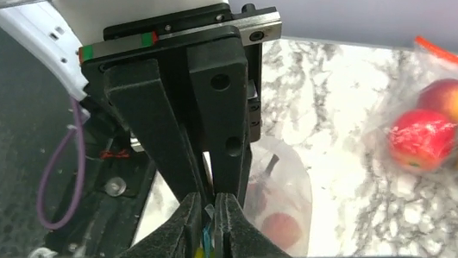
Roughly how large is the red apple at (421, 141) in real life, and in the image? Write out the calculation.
Actual size ≈ 7.8 cm
Edge pixels: (421, 110), (421, 171)
Size in pixels = 171 - 110 = 61 px
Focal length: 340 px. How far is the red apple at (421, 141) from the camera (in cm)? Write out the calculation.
Depth = focal length * actual size / size in pixels = 340 * 7.8 / 61 = 43.5 cm
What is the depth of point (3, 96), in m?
0.611
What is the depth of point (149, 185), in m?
0.499
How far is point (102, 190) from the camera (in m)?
0.501
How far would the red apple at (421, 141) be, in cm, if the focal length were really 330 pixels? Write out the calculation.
Depth = focal length * actual size / size in pixels = 330 * 7.8 / 61 = 42.2 cm
